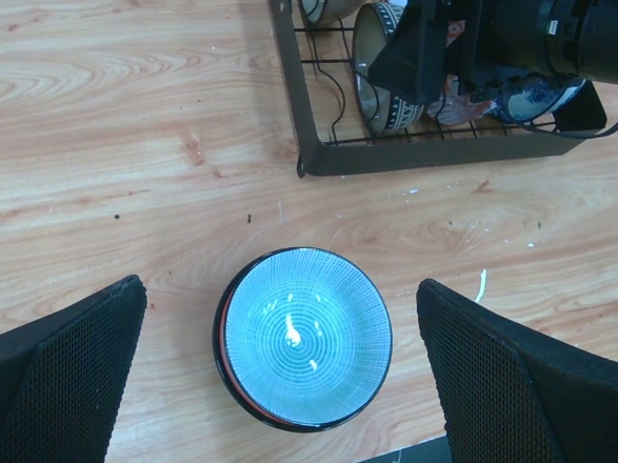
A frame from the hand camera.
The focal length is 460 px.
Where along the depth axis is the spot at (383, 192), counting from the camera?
I'd say 0.435m.

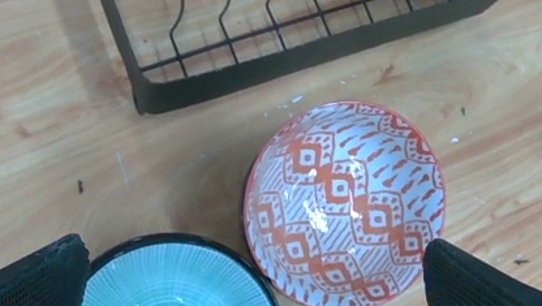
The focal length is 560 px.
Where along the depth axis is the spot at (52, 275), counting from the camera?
I'd say 0.121m.

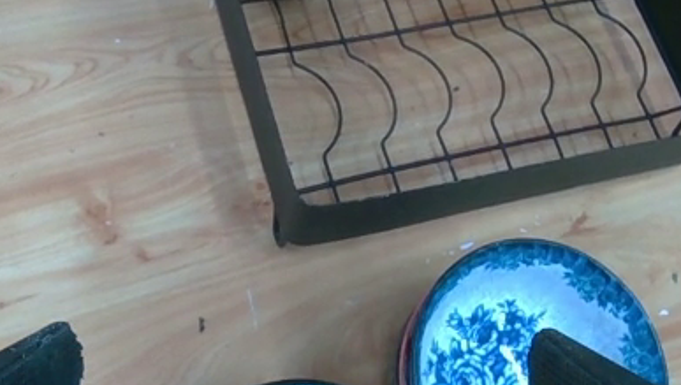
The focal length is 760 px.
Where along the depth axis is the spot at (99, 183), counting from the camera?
I'd say 0.420m.

